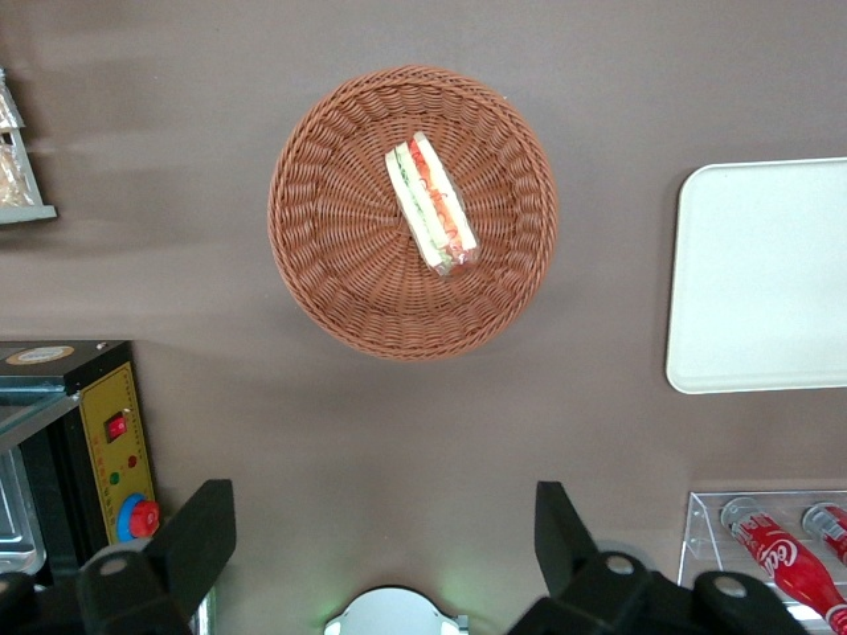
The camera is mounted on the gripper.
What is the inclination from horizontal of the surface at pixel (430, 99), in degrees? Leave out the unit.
62
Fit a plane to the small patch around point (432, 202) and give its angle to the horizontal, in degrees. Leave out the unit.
42
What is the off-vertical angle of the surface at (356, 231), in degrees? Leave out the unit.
87
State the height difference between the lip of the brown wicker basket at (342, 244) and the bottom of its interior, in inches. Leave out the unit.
1.7
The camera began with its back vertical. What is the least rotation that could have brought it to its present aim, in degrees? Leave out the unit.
75
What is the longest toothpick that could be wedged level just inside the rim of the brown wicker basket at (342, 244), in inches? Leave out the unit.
10.8
